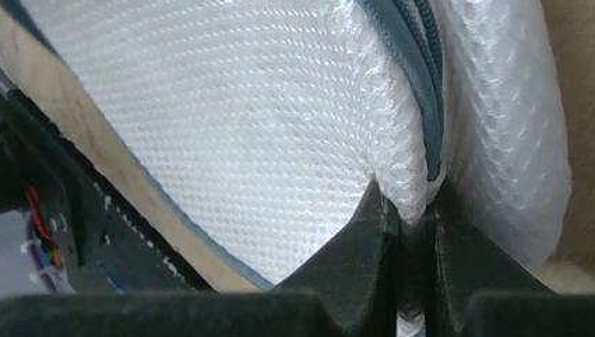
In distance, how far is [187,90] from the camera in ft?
0.612

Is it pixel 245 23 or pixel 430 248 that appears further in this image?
pixel 245 23

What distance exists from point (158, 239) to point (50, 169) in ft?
0.401

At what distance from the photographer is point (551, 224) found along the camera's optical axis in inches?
4.20

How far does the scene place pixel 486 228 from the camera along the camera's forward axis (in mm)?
111

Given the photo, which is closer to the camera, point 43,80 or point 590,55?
point 590,55

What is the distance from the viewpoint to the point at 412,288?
9.6 cm

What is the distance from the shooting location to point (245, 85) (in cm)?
16.4

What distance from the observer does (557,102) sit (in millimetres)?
96

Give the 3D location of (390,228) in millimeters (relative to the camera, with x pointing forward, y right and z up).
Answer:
(104, 16, -10)

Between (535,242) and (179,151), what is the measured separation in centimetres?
13.2

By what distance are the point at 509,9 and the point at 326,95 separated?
5.6cm

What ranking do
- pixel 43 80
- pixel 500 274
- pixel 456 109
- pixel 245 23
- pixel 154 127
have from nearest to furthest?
1. pixel 500 274
2. pixel 456 109
3. pixel 245 23
4. pixel 154 127
5. pixel 43 80

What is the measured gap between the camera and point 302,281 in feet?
0.277

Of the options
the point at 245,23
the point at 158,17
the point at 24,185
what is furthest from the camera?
the point at 24,185

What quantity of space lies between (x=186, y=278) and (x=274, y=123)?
18.4cm

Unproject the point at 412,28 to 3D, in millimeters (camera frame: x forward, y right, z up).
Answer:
(96, 19, 23)

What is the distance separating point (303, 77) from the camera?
5.46 inches

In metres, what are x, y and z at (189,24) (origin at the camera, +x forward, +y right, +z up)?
(0.159, -0.027, 0.036)

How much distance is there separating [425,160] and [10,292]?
74.9cm

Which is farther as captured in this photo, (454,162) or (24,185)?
(24,185)

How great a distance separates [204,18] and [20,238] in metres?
0.548

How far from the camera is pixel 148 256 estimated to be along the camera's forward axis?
0.362 m
